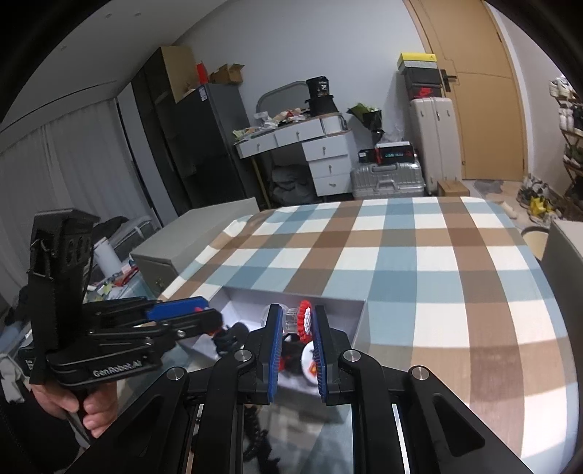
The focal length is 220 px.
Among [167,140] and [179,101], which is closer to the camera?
[179,101]

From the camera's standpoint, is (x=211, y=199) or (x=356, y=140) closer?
(x=356, y=140)

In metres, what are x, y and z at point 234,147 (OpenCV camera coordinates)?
(-0.589, -0.978, 1.846)

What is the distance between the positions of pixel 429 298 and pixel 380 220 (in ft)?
0.776

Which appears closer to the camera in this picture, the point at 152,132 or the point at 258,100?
the point at 258,100

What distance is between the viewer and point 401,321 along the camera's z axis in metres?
0.226

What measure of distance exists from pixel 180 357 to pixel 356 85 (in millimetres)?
2117

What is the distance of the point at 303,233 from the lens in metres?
0.484

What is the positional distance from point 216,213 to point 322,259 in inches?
17.85

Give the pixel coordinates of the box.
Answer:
(359, 321)

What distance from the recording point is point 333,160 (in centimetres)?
156.9

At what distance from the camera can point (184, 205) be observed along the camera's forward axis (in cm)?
252.2

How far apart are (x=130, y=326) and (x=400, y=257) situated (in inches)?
13.93

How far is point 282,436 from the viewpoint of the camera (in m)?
0.151

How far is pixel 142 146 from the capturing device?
7.153 feet

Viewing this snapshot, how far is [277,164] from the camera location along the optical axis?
7.120 ft

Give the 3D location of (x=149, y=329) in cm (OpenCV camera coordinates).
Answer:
(-9.8, 5.0, 11.9)

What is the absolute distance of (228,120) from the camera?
1.767 meters
